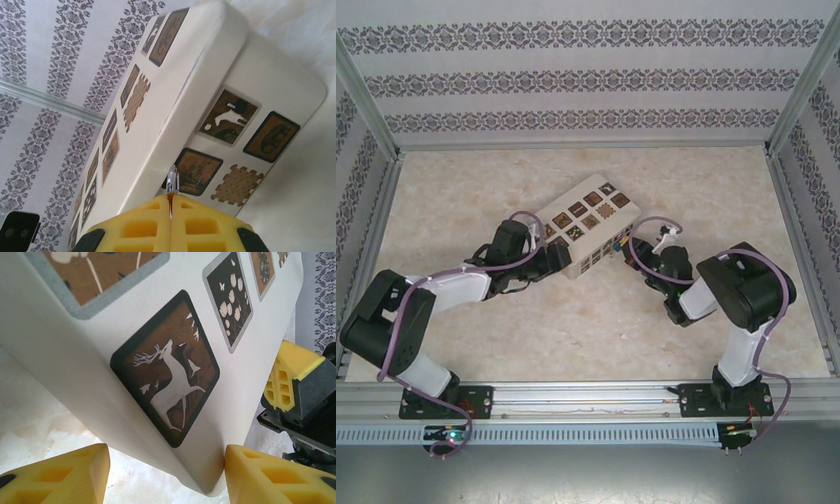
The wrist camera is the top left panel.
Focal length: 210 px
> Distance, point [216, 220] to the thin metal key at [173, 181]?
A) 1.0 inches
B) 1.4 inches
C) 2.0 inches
B
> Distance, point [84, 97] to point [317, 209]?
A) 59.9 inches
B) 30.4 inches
B
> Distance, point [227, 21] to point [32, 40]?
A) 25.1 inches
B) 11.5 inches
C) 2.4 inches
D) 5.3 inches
A
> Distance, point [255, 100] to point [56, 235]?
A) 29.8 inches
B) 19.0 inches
A
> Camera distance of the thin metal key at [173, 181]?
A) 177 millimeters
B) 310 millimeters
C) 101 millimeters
C
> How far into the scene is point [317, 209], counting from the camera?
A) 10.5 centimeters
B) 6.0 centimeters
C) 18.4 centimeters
A
